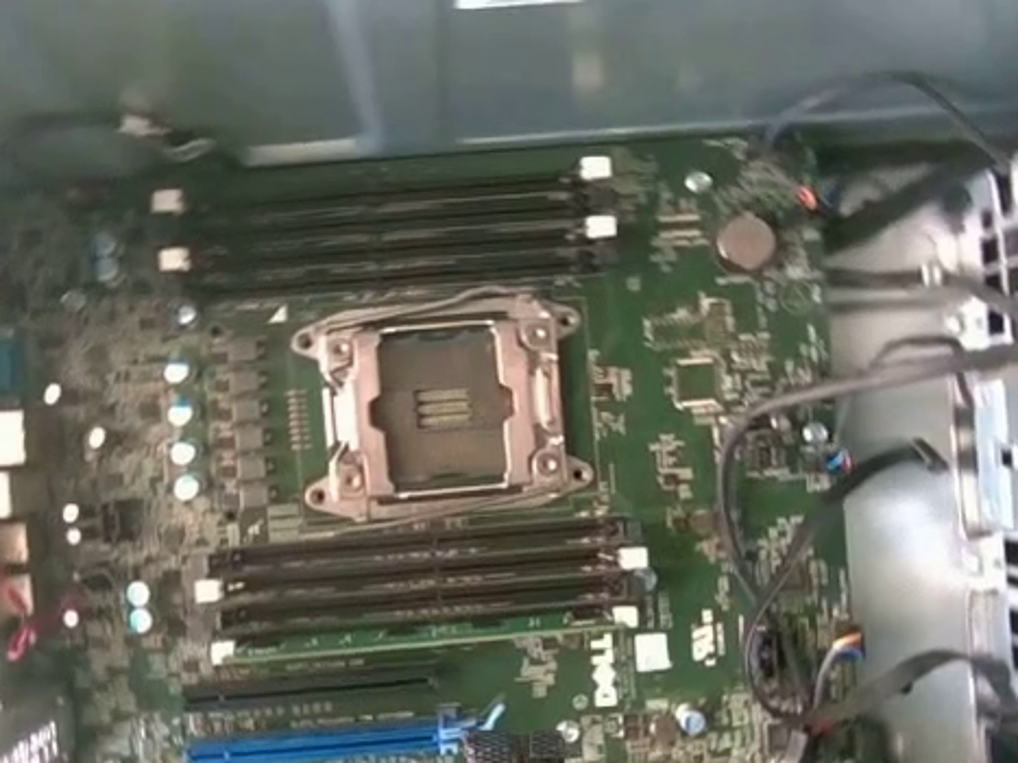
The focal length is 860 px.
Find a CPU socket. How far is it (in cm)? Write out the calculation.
Pixel: (441, 391)
Edge pixels: (327, 416), (559, 396)
Apparent size = √((559 − 327)² + (416 − 396)²) = 233 px
Actual size ≈ 8.4 cm
Distance = focal length × actual size ÷ apparent size = 860 × 8.4 ÷ 233 = 31.0 cm
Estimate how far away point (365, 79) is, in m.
0.250
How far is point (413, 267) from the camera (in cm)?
31.0
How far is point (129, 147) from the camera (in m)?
0.282
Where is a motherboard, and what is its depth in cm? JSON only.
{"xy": [373, 421], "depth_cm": 30.7}
